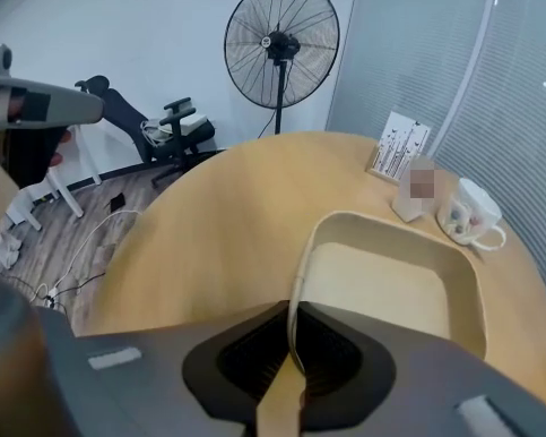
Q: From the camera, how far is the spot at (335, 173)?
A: approx. 310 mm
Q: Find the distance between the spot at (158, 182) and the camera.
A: approx. 1491 mm
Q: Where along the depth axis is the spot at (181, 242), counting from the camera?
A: approx. 189 mm
